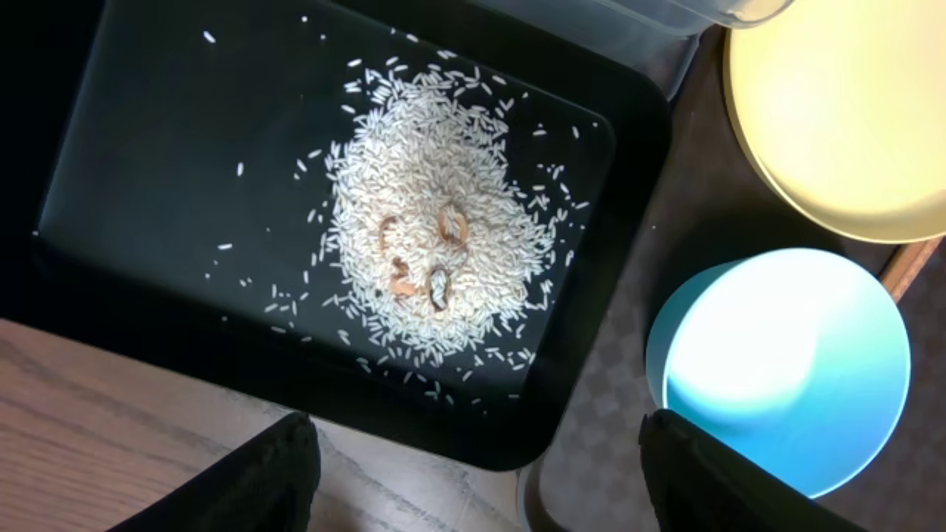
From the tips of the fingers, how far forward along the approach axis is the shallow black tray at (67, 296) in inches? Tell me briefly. Roughly 4.8 inches ahead of the tips.
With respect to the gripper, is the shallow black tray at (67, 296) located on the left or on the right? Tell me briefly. Looks like left.
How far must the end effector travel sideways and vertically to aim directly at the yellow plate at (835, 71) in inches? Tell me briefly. I'd say 7.4 inches right and 2.2 inches up.
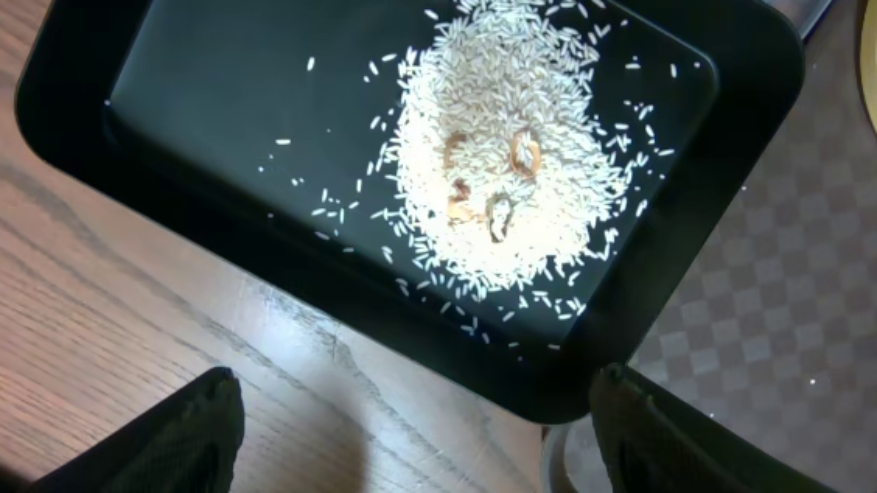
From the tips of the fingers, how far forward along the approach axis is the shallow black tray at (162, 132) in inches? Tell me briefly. Roughly 6.4 inches ahead of the tips.
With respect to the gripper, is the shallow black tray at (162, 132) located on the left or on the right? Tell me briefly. Looks like left.
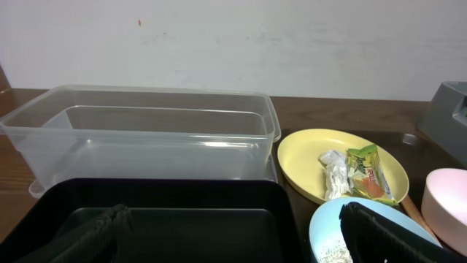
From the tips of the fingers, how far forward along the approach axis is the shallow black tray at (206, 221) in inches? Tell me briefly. Roughly 5.3 inches ahead of the tips.
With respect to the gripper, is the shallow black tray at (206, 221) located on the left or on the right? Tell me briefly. Looks like left.
